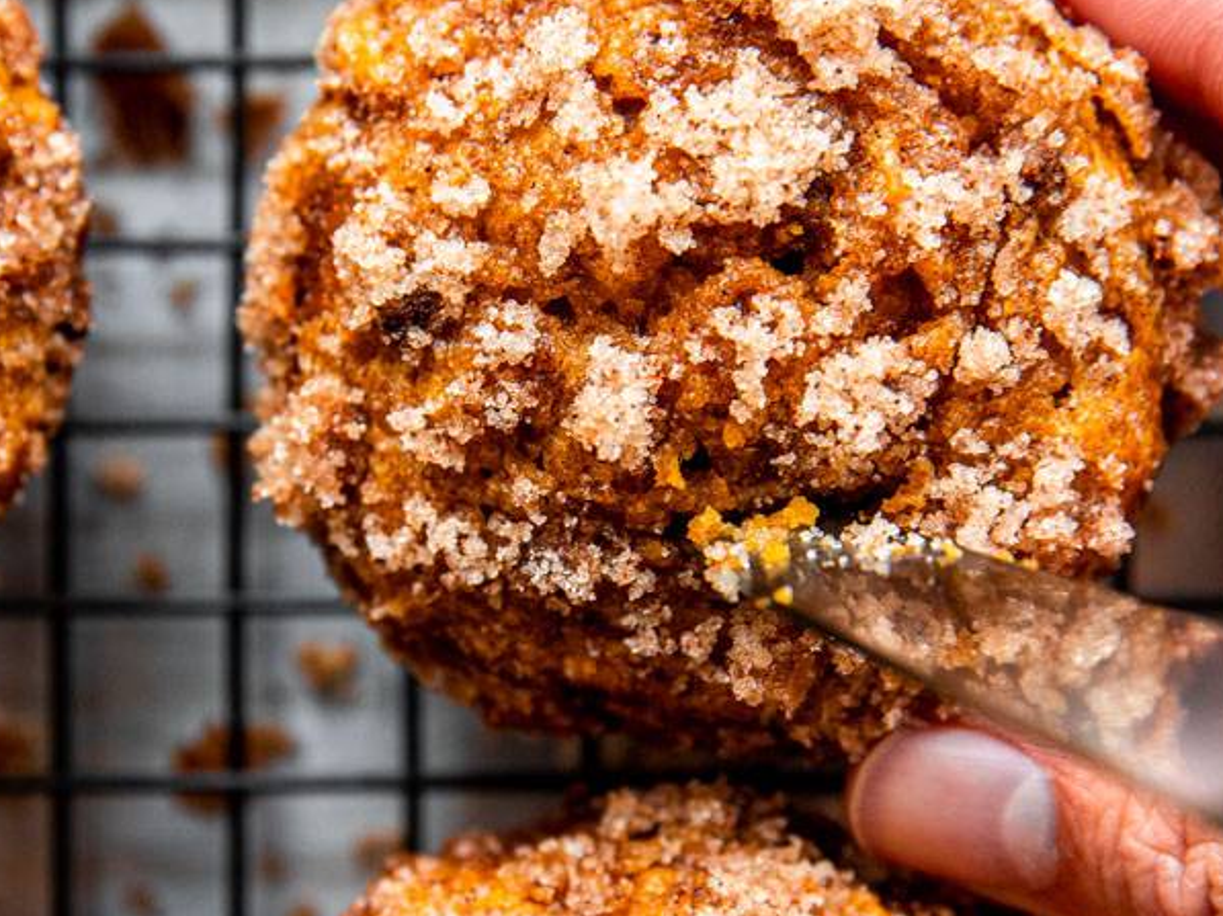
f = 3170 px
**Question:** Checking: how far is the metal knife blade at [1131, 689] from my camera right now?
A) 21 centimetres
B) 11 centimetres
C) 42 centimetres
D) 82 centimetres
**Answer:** A

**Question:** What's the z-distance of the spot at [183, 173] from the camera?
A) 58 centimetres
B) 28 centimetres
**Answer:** B

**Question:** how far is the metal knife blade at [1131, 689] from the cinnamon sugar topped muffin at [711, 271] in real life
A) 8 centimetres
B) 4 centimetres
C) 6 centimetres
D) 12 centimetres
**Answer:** B

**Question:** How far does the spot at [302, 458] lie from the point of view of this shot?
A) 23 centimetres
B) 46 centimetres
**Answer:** A

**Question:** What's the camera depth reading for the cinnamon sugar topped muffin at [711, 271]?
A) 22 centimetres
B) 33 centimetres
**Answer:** A

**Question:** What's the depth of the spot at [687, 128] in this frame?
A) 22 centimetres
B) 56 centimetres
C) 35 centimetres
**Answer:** A

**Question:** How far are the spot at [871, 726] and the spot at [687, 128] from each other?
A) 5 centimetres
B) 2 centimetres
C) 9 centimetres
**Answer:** A

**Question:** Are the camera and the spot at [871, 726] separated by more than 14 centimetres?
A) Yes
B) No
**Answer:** A

